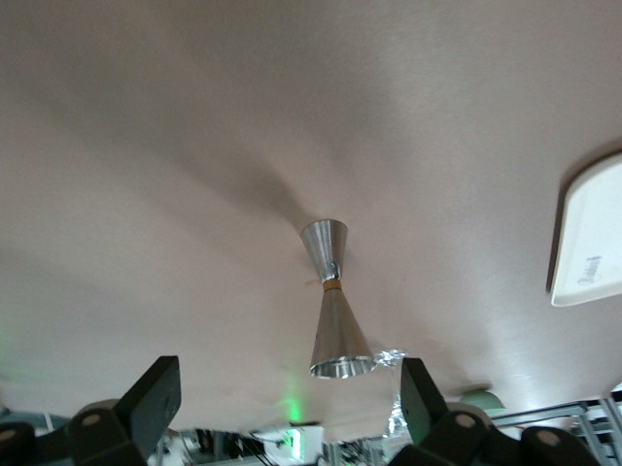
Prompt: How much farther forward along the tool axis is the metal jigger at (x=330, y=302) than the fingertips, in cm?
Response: 11.5 cm

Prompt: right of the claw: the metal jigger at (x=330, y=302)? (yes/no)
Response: yes

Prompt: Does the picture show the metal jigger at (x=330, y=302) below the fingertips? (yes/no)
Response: no

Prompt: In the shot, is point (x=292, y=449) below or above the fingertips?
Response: below

